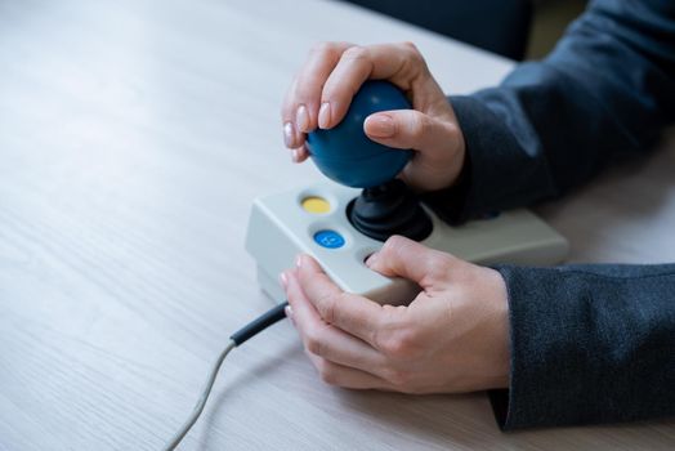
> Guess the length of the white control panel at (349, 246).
0.205 m
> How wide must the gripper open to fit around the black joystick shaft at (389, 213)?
0.054 m
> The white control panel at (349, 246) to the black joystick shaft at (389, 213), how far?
0.036 m
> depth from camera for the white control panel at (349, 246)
0.672 m
